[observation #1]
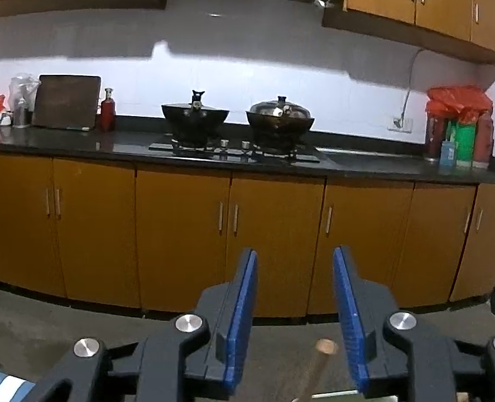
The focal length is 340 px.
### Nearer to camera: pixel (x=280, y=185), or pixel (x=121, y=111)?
Pixel (x=280, y=185).

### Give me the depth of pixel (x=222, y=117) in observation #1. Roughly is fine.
152 cm.

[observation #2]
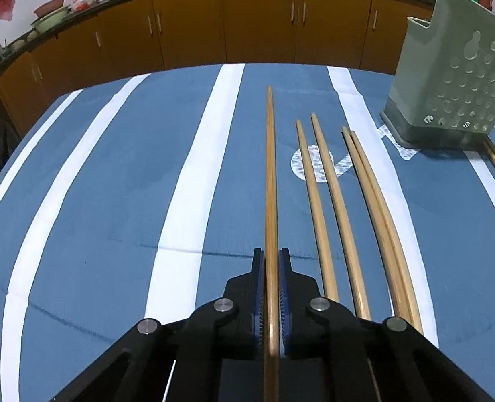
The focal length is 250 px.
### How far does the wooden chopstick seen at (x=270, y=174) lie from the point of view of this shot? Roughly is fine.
17 cm.

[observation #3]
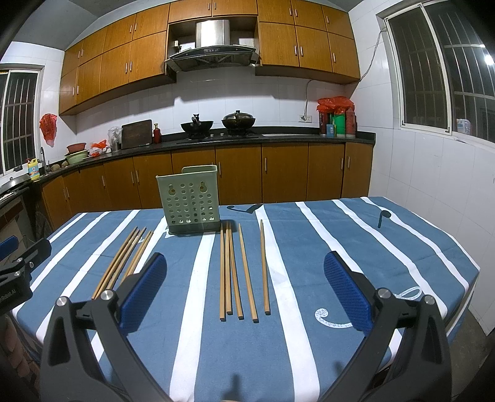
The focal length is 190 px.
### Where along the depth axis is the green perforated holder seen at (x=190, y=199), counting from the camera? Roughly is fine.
41 cm.

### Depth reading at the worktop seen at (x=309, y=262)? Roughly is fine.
32 cm.

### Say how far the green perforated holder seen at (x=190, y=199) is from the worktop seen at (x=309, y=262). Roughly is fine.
28 cm.

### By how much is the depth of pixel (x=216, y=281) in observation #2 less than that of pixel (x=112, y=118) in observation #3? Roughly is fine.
167 cm.

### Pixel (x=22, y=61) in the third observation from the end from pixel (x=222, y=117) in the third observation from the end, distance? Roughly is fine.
139 cm.

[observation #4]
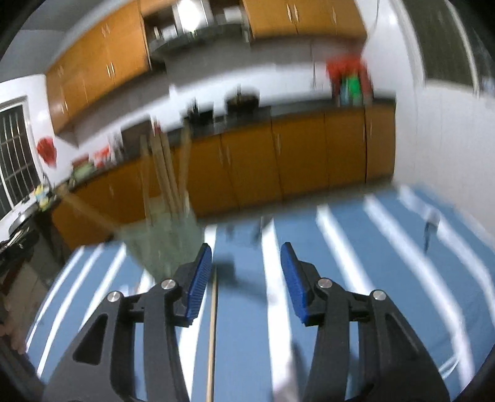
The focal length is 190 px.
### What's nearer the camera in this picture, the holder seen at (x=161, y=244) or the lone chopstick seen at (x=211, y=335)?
The lone chopstick.

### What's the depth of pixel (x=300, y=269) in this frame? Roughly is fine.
9 cm.

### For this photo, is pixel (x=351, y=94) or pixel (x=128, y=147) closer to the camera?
Pixel (x=351, y=94).

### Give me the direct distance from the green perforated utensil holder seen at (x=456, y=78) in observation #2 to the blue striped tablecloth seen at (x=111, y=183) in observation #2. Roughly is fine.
28 cm.

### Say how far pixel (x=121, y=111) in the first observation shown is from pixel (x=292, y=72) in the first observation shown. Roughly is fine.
98 cm.

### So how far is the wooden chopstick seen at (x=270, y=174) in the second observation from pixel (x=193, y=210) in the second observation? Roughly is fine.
6 cm.

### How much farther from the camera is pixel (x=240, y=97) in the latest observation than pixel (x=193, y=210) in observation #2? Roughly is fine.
118 cm.

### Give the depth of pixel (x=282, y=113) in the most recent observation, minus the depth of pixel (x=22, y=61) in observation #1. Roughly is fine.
-40 cm.

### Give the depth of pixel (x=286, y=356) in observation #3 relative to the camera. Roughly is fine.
16 cm.

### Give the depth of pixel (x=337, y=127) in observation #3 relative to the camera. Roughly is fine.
184 cm.

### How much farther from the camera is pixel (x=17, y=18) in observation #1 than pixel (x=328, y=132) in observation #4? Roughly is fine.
29 cm.

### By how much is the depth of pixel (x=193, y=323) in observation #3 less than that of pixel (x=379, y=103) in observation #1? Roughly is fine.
166 cm.

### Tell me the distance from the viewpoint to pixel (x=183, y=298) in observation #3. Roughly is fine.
25 cm.

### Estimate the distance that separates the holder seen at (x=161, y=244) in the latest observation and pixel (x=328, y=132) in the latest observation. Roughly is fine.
143 cm.

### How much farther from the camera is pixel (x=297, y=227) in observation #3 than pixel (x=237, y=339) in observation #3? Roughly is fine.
26 cm.

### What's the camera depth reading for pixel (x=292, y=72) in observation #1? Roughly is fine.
180 cm.

